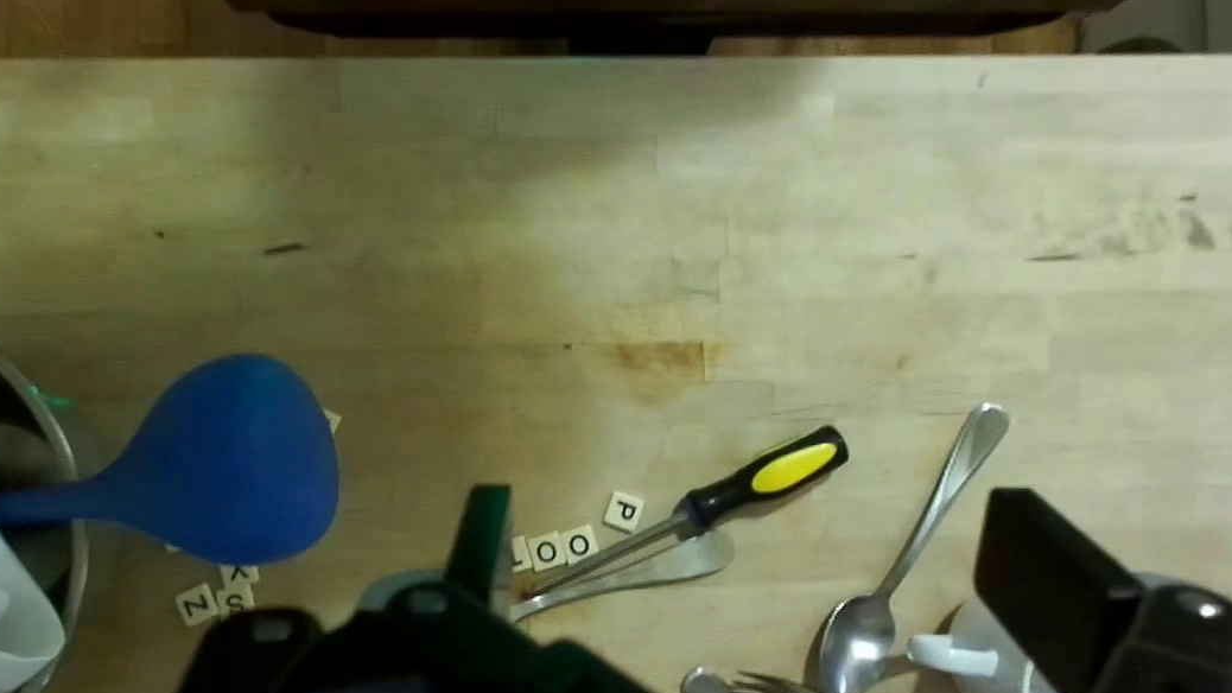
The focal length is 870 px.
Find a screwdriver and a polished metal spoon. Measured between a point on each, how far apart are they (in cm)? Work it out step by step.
Screwdriver: pixel (801, 459), depth ≈ 47.7 cm
Polished metal spoon: pixel (859, 623), depth ≈ 49.3 cm
Difference in the image plane ≈ 10.0 cm
Depth difference = 49.3 - 47.7 = 1.6 cm
Straight-line distance = √(difference in the image plane² + depth difference²) = √(10.0² + 1.6²) = 10.1 cm
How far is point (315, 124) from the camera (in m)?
0.484
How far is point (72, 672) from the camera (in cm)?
48.0
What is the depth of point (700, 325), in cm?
49.7
